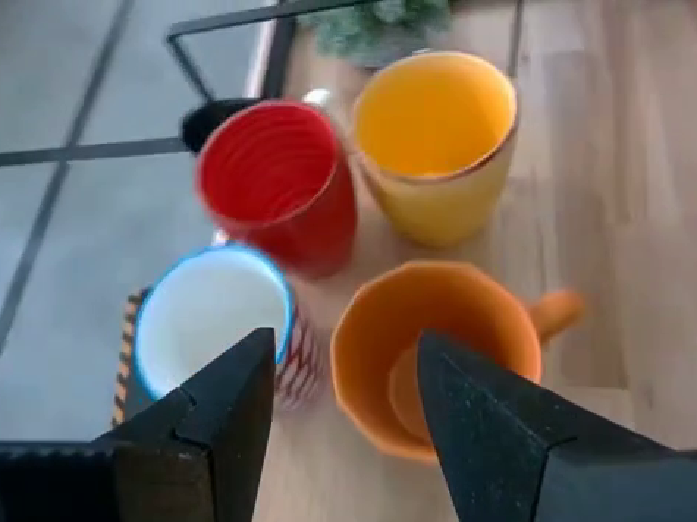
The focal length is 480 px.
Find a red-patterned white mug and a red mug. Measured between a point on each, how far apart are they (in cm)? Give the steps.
Red-patterned white mug: at (220, 295), depth ≈ 23.1 cm
Red mug: at (272, 169), depth ≈ 30.0 cm
Offset across the image ≈ 7.8 cm
Depth offset = 30.0 - 23.1 = 6.9 cm
Straight-line distance = √(offset across the image² + depth offset²) = √(7.8² + 6.9²) = 10.4 cm
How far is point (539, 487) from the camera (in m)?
0.062
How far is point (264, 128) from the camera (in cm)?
28.1
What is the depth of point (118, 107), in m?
1.860
